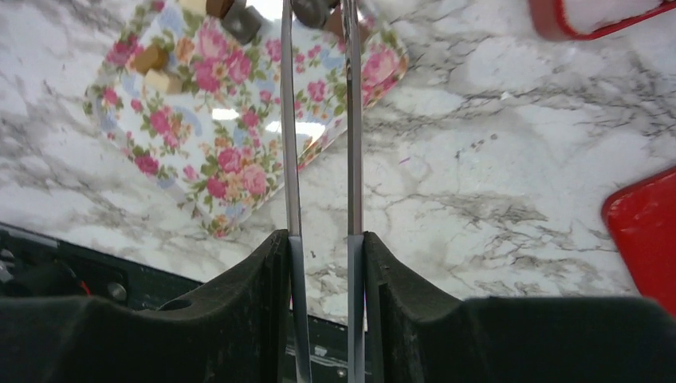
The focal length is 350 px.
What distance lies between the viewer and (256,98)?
343mm

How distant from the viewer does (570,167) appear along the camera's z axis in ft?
1.035

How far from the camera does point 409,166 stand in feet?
1.129

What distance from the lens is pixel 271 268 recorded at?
0.333ft

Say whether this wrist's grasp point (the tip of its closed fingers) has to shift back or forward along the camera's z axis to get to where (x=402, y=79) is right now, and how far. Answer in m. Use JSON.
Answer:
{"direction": "forward", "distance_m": 0.165}

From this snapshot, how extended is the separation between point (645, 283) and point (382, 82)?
0.325 metres

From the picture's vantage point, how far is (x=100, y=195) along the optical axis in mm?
437

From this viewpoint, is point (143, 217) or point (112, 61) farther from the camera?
point (143, 217)

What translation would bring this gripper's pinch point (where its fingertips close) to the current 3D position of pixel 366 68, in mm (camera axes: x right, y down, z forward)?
(29, -132, 163)

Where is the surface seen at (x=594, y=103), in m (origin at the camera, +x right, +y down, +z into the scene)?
(0.216, -0.077, 0.291)

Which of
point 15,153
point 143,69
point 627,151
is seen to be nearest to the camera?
point 627,151

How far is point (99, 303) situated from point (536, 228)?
1.251 feet

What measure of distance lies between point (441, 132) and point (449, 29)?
0.088 metres

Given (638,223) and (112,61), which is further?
(112,61)

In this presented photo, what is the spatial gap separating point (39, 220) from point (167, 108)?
290mm

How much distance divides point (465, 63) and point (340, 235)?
214mm

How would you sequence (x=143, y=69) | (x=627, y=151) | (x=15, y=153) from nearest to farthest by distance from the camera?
(x=627, y=151) < (x=143, y=69) < (x=15, y=153)

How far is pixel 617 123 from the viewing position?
0.294 metres

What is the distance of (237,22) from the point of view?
0.979 feet

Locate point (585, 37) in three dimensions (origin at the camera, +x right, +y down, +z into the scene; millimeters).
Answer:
(164, -104, 229)

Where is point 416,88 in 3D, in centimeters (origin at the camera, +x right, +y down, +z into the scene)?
(7.0, -9.5, 31.4)

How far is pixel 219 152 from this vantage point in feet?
1.231

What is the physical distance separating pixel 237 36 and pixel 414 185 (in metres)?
0.217

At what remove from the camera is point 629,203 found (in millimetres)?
312

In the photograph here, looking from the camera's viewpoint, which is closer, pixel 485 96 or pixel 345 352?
pixel 485 96

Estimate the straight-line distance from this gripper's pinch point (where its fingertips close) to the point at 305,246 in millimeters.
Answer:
263

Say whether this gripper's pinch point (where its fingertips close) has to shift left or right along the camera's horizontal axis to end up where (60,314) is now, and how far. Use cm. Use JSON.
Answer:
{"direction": "left", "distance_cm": 2.2}
